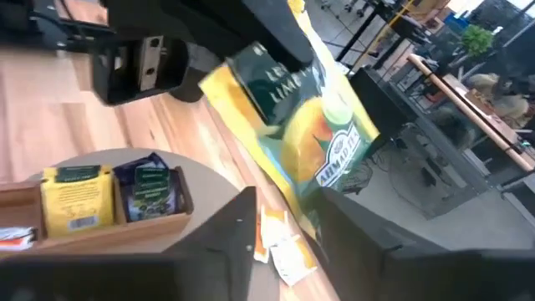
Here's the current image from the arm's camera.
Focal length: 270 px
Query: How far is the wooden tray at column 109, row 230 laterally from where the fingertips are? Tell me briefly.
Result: Close to 18.9 centimeters left.
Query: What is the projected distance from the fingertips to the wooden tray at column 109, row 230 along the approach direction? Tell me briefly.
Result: 16.0 centimeters ahead.
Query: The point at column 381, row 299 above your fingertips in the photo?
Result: No.
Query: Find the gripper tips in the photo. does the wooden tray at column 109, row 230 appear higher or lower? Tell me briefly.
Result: The wooden tray at column 109, row 230 is lower in the photo.
